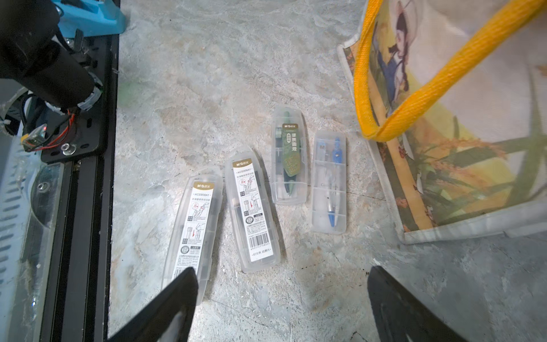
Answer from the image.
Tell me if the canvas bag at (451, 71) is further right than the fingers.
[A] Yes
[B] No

[A]

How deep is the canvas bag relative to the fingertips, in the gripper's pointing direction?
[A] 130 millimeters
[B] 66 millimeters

[B]

